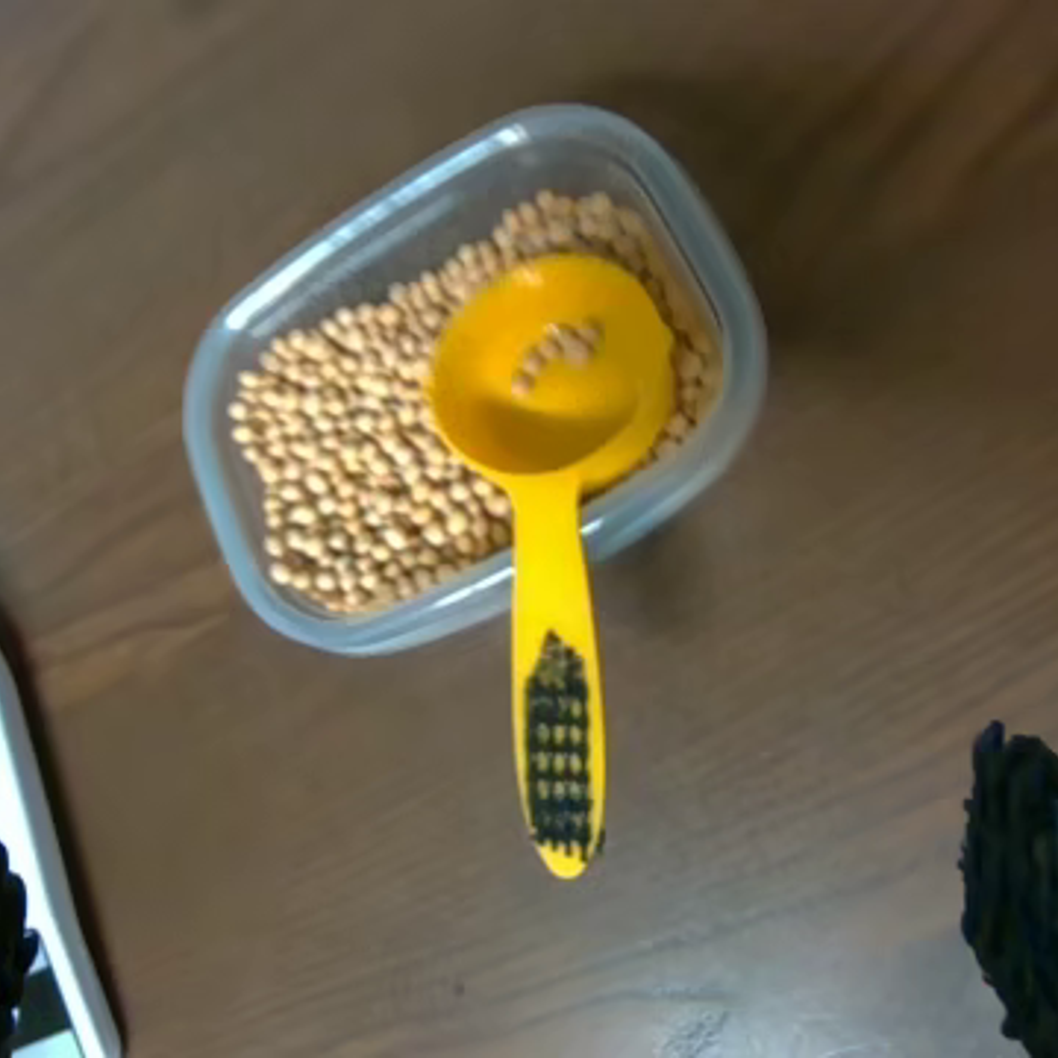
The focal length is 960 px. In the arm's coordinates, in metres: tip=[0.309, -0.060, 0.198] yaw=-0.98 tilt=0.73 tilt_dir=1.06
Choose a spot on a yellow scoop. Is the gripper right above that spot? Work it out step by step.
Yellow scoop: at (548, 501)
Going straight down, the gripper lands at: (722, 780)
Gap right in the image ~ -0.029 m
Gap up in the image ~ 0.070 m
Image right, in the arm's axes = (cos(yaw), sin(yaw)) = (cos(-0.98), sin(-0.98)) = (0.557, -0.830)
Image up, in the arm's axes = (-sin(yaw), cos(yaw)) = (0.830, 0.557)
Move = gap right * image right + gap up * image up = -0.029 * (0.557, -0.830) + 0.070 * (0.830, 0.557) = (0.042, 0.063) m
New position = tip + move = (0.309, -0.060) + (0.042, 0.063) = (0.351, 0.003) m
Distance to move = sqrt(0.042**2 + 0.063**2) = 0.076 m
Lined up (within 0.02 m)? 0.076 >= 0.02, so no
